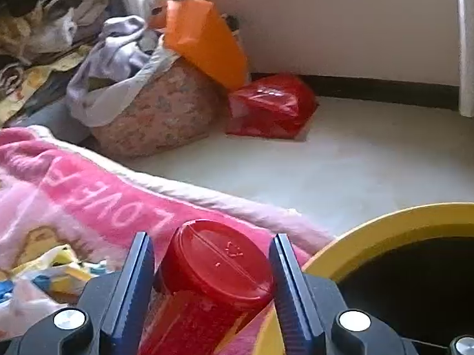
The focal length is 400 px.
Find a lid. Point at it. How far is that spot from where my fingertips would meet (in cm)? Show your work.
Where the fingertips would meet: at (215, 256), depth ~ 12.9 cm
Lid: at (223, 263), depth ~ 10.5 cm
Ahead = object depth - fingertip depth = 10.5 - 12.9 = -2.4 cm
Right of the fingertips ~ 0.2 cm
Down from the fingertips ~ -0.5 cm
Straight-line distance = sqrt(ahead**2 + right**2 + down**2) = sqrt((-2.4)**2 + 0.2**2 + (-0.5)**2) = 2.5 cm
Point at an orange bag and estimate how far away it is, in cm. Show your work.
Location: (198, 33)
Edges: (166, 9), (247, 65)
Apparent size = sqrt((247 - 166)**2 + (65 - 9)**2) = 98 px
Real size ~ 39.8 cm
Distance = focal length * real size / apparent size = 400 * 39.8 / 98 = 162.4 cm
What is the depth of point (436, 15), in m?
1.13
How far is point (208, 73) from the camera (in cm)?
155.8
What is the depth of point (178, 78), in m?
1.50
